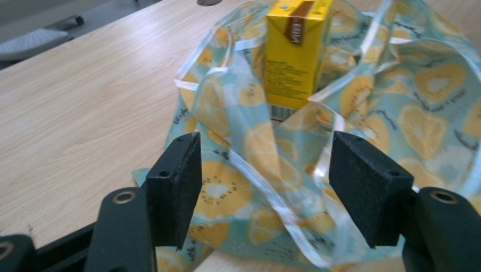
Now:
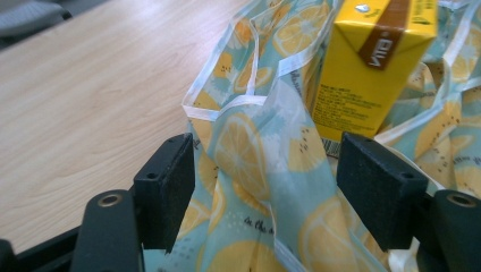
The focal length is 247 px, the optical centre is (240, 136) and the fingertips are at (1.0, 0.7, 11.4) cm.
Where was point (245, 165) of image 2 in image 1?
[213, 110]
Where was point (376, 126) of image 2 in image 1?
[309, 90]
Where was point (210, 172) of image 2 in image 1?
[192, 126]
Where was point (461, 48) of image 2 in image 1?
[372, 40]
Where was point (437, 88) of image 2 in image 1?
[356, 68]
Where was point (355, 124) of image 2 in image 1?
[295, 89]
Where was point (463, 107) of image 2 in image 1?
[377, 81]
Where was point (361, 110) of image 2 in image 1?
[296, 77]
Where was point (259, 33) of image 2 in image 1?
[233, 36]
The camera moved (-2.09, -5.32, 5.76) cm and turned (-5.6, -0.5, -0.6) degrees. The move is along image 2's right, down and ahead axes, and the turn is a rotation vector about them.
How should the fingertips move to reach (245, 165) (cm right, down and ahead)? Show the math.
Same point in image 1: (213, 110)
Lens distortion: small
Corrected for the turn = (213, 110) rotated by (5.6, 0.5, 0.6) degrees = (215, 85)
Parallax in y = 85 - 165 = -80 px
Pixels from centre = 85 - 136 = -51 px
Depth = (focal length × move down - pixels from centre × move ahead) / parallax = (247 × (-5.32) - (-51) × 5.76) / (-80) = (-1314.04 - (-293.76)) / (-80) = -1020.28 / (-80) = 12.8 cm
Right of the camera = (x - centre x) × depth / focal length = (245 - 240) × 12.8 / 247 = 0.3 cm
Down from the camera = (y - centre y) × depth / focal length = (165 - 136) × 12.8 / 247 = 1.5 cm
Offset = (right, down, depth) - fingertips = (0.3, 1.5, 12.8) - (1.0, 0.7, 11.4) = (-0.7, 0.8, 1.4) cm
If I closed now, would that point be between the fingertips? maybe
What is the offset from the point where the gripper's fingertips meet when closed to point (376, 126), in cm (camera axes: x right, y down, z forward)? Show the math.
Same point in image 1: (309, 90)
Lens distortion: small
Corrected for the turn = (309, 90) rotated by (5.6, 0.5, 0.6) degrees = (314, 65)
Parallax in x = 314 - 376 = -62 px
Pixels from centre = 314 - 240 = 74 px
Depth = (focal length × move right - pixels from centre × move ahead) / parallax = (247 × (-2.09) - 74 × 5.76) / (-62) = (-516.23 - 426.24) / (-62) = -942.47 / (-62) = 15.2 cm
Right of the camera = (x - centre x) × depth / focal length = (376 - 240) × 15.2 / 247 = 8.4 cm
Down from the camera = (y - centre y) × depth / focal length = (126 - 136) × 15.2 / 247 = -0.6 cm
Offset = (right, down, depth) - fingertips = (8.4, -0.6, 15.2) - (1.0, 0.7, 11.4) = (7.4, -1.3, 3.8) cm
If I closed now, would that point be between the fingertips? no
